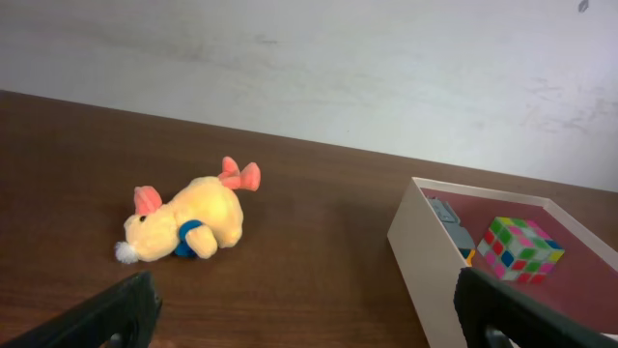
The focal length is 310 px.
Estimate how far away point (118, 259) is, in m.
0.280
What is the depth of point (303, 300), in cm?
29.9
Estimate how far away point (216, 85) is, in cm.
56.5
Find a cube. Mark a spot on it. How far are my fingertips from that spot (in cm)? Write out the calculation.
Where the fingertips would meet: pixel (306, 285), depth ≈ 9.5 cm
Cube: pixel (519, 247), depth ≈ 36.0 cm
Forward = object depth - fingertip depth = 36.0 - 9.5 = 26.5 cm
Right of the fingertips ≈ 24.3 cm
Down from the fingertips ≈ 5.1 cm
Straight-line distance = sqrt(forward^2 + right^2 + down^2) = sqrt(26.5^2 + 24.3^2 + 5.1^2) = 36.3 cm
